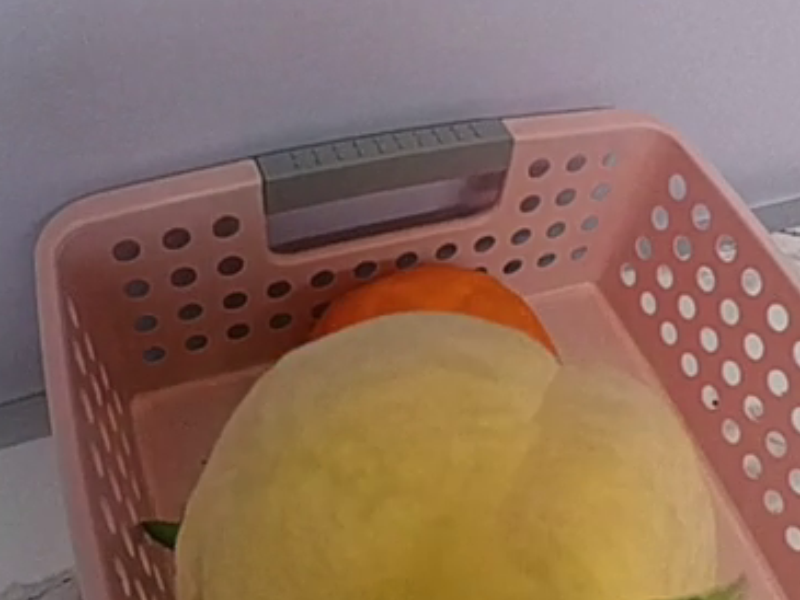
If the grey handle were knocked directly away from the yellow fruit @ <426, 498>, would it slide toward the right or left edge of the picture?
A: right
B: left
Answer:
B: left
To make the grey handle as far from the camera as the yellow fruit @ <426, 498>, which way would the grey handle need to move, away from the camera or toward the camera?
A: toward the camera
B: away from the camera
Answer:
A: toward the camera
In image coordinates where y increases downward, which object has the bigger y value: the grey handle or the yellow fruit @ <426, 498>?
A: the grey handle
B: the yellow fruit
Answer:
B: the yellow fruit
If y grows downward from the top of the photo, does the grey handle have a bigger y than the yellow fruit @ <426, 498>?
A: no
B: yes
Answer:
A: no
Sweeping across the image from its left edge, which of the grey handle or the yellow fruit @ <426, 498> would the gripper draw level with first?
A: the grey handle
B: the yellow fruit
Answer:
A: the grey handle
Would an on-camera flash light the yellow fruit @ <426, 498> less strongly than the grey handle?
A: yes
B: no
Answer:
B: no
